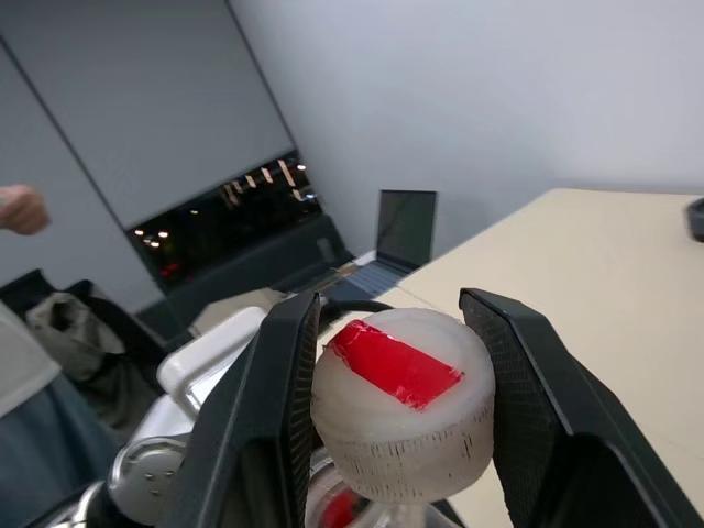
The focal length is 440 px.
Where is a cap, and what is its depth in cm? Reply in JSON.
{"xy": [403, 400], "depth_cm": 7.4}
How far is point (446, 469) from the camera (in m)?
0.078
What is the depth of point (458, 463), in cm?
7.7
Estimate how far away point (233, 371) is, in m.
0.069
